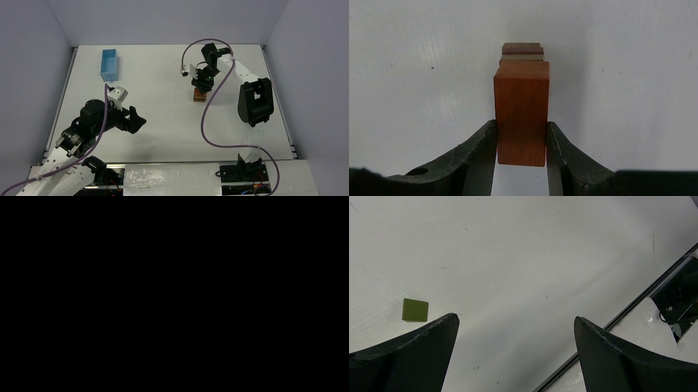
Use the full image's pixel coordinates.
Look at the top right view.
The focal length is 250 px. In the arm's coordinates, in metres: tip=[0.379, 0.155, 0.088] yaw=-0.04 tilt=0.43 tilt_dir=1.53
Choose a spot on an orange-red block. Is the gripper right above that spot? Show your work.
Orange-red block: at (521, 110)
Going straight down, the gripper lands at: (521, 126)
Gap right in the image ≈ 0.001 m
Gap up in the image ≈ 0.011 m
Image right, in the arm's axes = (cos(yaw), sin(yaw)) = (cos(-0.04), sin(-0.04)) = (0.999, -0.040)
Image up, in the arm's axes = (-sin(yaw), cos(yaw)) = (0.040, 0.999)
Move = gap right × image right + gap up × image up = 0.001 × (0.999, -0.040) + 0.011 × (0.040, 0.999) = (0.001, 0.011) m
Goal = tip + move = (0.379, 0.155) + (0.001, 0.011) = (0.380, 0.166) m
Length of the move = √(0.001² + 0.011²) = 0.011 m
Lined up (within 0.02 m)? 0.011 < 0.02, so yes
